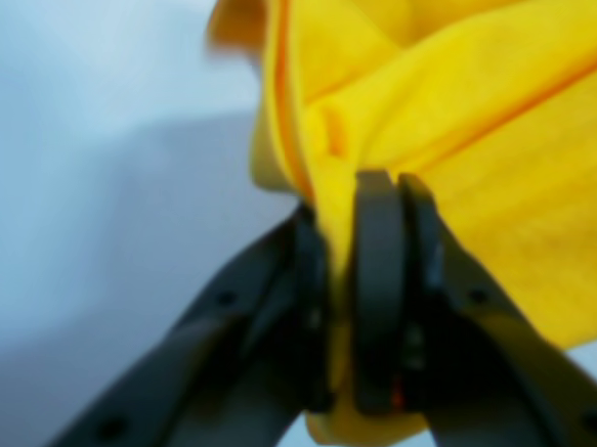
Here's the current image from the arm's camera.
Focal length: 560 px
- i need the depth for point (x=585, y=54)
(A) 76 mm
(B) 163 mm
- B
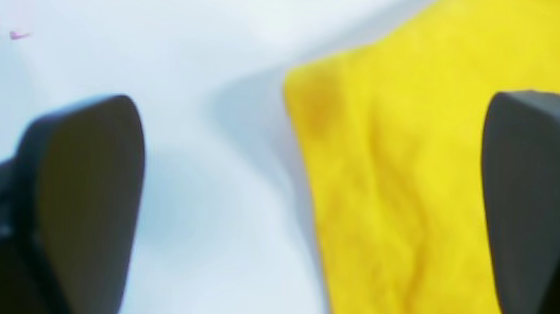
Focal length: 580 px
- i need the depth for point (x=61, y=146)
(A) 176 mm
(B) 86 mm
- B
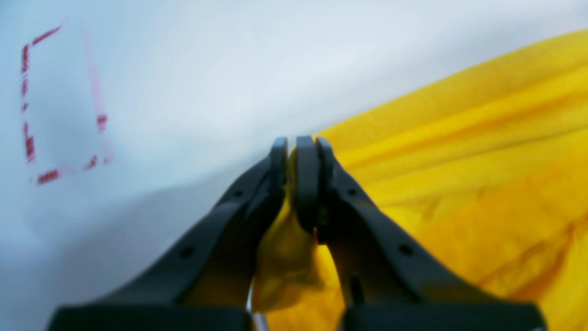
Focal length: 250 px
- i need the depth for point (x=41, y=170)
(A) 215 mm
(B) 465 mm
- A
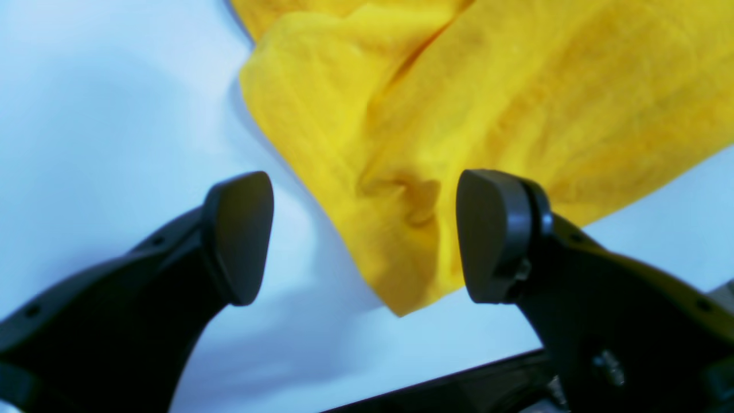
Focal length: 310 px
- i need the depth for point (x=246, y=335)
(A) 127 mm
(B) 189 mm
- B
